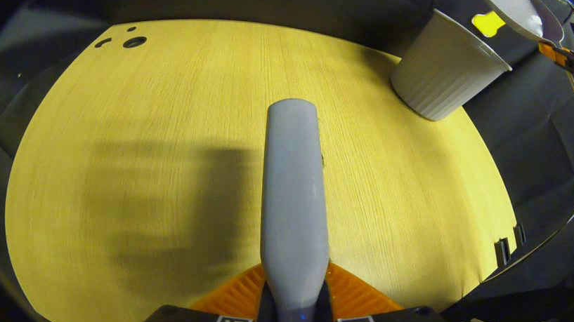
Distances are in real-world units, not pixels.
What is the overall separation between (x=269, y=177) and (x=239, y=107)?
0.715ft

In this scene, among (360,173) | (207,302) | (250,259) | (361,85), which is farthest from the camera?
(361,85)

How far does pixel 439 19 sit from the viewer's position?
0.879 ft

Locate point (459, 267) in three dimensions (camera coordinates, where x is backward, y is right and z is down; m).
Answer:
(-0.258, 0.292, 0.210)

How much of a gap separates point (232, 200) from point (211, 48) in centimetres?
33.2

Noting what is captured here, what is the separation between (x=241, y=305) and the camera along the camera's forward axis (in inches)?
3.18

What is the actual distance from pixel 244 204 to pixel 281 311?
0.540 ft

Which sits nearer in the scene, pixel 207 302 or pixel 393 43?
pixel 207 302

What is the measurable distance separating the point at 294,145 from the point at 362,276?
0.214 meters

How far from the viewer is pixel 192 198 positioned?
0.230 m

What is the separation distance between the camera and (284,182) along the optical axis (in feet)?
0.383

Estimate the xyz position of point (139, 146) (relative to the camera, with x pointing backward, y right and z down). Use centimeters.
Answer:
(-24.3, -18.9, -2.1)

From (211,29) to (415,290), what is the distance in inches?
25.91

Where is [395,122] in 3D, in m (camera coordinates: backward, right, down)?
(-0.384, 0.203, -0.083)

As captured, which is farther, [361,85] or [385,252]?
[361,85]

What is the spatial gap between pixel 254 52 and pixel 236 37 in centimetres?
7.1

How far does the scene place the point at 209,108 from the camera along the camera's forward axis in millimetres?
296

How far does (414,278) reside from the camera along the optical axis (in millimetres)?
237

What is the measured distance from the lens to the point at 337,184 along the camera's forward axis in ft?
0.936

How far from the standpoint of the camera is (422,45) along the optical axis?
0.336 meters

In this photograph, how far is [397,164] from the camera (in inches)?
12.93

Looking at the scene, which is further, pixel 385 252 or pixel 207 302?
pixel 385 252

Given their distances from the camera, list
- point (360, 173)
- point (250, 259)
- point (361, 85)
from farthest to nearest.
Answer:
point (361, 85) → point (360, 173) → point (250, 259)
